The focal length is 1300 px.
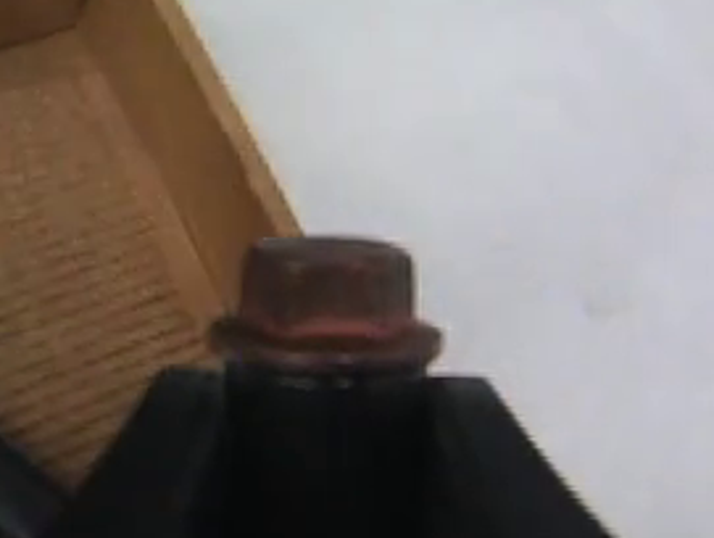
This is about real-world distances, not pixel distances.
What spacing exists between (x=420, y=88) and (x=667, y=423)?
0.346ft

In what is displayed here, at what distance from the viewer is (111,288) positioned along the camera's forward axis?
0.299 m

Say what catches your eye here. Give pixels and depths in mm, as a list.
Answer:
- cardboard box [175, 69]: 288 mm

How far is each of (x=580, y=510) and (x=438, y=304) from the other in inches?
9.01

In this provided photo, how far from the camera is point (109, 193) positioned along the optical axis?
0.308 metres

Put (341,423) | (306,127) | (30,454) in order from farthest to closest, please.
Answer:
(306,127)
(30,454)
(341,423)

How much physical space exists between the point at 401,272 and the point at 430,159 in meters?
0.230

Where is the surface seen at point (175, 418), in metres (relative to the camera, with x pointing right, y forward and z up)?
(-0.014, 0.104, -0.012)

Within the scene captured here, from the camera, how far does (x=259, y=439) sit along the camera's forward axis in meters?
0.108

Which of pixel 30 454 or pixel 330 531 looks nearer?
pixel 330 531

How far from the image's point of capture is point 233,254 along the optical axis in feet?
0.955

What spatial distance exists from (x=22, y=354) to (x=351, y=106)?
10.8cm

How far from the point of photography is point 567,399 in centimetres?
32.2

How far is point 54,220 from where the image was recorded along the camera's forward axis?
0.302 metres

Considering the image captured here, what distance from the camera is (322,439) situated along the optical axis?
0.350 feet

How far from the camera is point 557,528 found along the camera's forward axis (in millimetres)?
91

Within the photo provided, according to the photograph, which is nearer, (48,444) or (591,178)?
(48,444)

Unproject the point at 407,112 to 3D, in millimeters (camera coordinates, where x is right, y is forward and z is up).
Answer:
(13, 344, 42)
